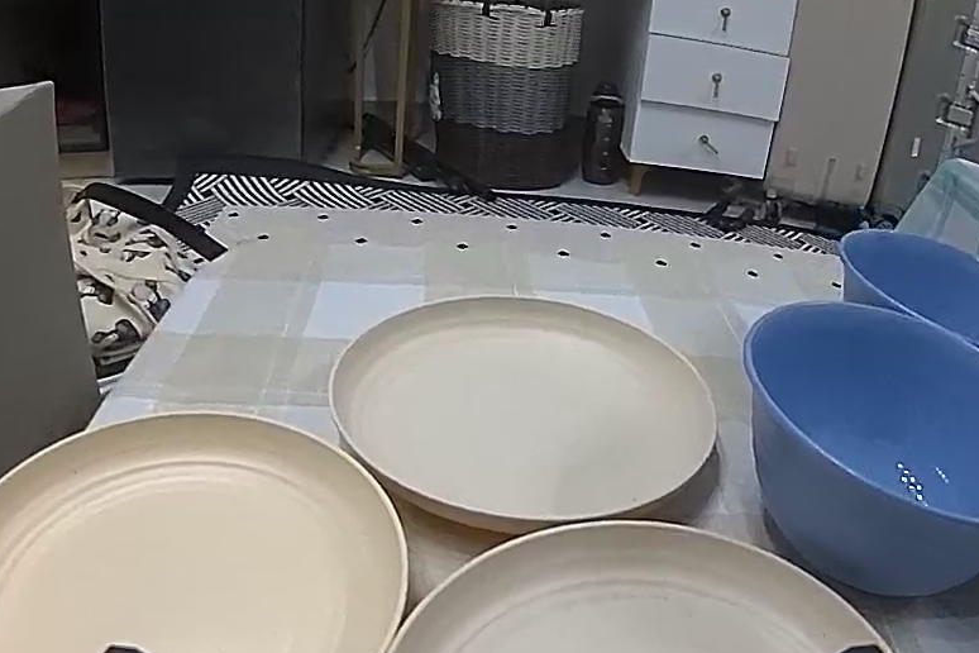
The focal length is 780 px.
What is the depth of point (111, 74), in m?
1.547
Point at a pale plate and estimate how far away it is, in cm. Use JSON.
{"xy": [229, 547], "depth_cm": 32.4}
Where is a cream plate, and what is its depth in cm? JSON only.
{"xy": [510, 415], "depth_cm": 41.9}
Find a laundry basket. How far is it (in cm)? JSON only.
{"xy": [502, 61], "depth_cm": 159.7}
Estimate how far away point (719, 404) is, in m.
0.444
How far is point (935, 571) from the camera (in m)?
0.273
